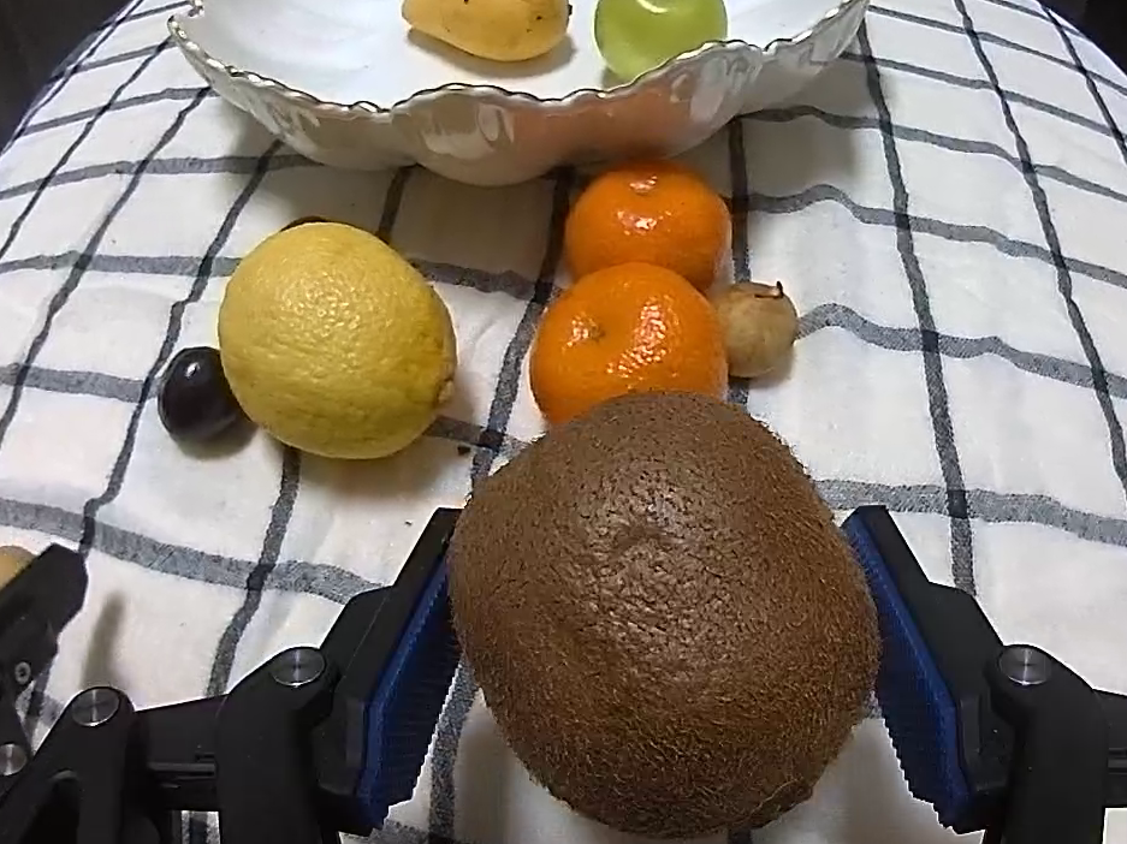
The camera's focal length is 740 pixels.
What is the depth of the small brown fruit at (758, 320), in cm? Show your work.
Actual size ~ 2.5 cm
Edge pixels: (749, 282), (771, 375)
Size in the image = sqrt((771 - 749)**2 + (375 - 282)**2) = 96 px
Depth = focal length * actual size / size in the image = 740 * 2.5 / 96 = 19.3 cm
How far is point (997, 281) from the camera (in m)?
0.228
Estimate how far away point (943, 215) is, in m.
0.246
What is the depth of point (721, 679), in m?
0.075
